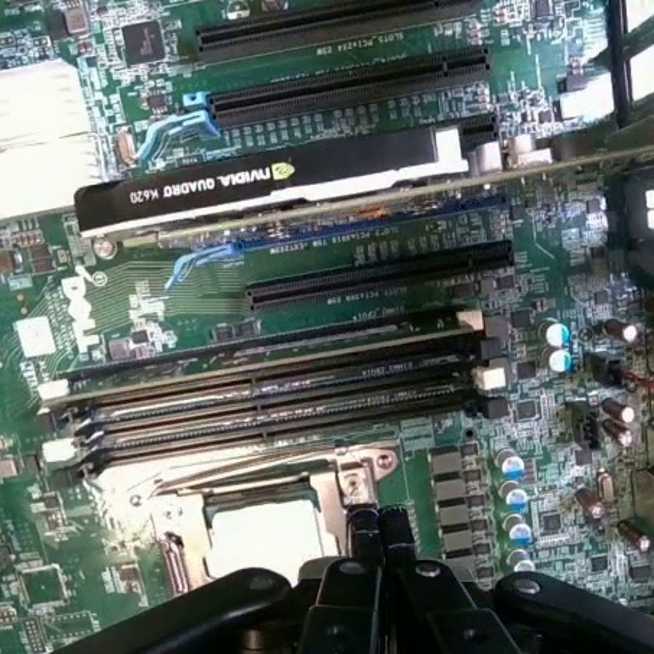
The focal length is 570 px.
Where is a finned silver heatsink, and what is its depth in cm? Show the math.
Pixel: (16, 124)
Edges: (7, 70), (37, 211)
Apparent span = sqrt((37 - 7)^2 + (211 - 70)^2) = 144 px
Actual span ≈ 4.3 cm
Distance from the camera = focal length * actual span / apparent span = 570 * 4.3 / 144 = 17.0 cm
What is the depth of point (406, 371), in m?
0.202
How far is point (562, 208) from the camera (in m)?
0.193
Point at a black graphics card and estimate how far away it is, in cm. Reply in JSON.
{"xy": [276, 179], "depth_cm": 12.3}
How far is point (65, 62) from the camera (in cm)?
17.6
